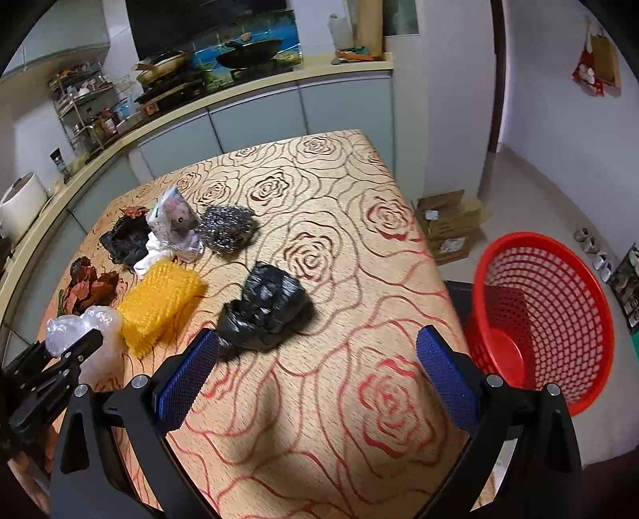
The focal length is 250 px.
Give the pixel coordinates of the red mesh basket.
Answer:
(547, 319)

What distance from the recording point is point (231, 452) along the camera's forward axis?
12.1 centimetres

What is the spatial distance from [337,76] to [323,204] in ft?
2.62

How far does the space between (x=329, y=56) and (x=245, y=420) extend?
5.179ft

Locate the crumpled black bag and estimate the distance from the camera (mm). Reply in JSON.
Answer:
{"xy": [264, 311], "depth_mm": 157}

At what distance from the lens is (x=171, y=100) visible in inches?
31.76

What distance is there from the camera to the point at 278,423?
13.4 centimetres

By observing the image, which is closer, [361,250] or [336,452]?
[336,452]

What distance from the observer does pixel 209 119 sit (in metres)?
0.78

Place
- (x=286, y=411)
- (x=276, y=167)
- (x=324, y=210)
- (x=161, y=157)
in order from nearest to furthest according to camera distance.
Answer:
(x=286, y=411) < (x=324, y=210) < (x=276, y=167) < (x=161, y=157)

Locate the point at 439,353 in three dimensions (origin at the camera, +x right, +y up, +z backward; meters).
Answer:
(0.050, -0.038, -0.088)

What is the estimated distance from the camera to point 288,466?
0.11 meters

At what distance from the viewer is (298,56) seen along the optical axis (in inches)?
39.77

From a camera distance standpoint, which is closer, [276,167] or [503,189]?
[276,167]

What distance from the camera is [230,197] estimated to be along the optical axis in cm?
32.3

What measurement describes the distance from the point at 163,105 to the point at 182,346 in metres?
1.24

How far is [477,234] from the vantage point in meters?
1.06

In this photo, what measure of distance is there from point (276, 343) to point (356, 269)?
0.294ft

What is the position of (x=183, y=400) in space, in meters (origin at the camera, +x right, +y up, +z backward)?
(-0.050, -0.051, -0.070)
